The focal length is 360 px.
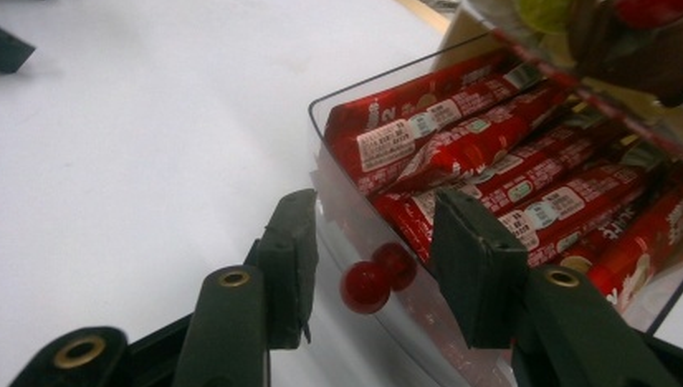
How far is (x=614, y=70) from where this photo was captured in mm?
106

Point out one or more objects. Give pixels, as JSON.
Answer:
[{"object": "red knob", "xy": [367, 288]}, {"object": "clear drawer", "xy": [339, 200]}]

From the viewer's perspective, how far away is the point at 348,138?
142 millimetres

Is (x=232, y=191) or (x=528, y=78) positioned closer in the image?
(x=528, y=78)

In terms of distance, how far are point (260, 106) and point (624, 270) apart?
0.207m

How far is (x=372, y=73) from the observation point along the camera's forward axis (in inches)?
11.58

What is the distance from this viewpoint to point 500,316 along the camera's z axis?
0.073 meters

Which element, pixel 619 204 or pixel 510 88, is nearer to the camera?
pixel 619 204

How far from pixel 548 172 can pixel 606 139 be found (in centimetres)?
3.6

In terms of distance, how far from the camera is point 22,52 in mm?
201

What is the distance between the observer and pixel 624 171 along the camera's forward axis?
14.6 cm

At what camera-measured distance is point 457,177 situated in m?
0.139

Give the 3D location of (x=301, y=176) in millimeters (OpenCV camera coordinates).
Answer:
(-23, -10, 208)

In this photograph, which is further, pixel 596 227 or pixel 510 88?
pixel 510 88

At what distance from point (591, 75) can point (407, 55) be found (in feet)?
0.761

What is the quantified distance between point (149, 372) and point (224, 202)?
131 mm

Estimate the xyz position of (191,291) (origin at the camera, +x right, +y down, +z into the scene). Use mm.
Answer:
(-65, 42, 154)

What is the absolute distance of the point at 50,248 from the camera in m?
0.153
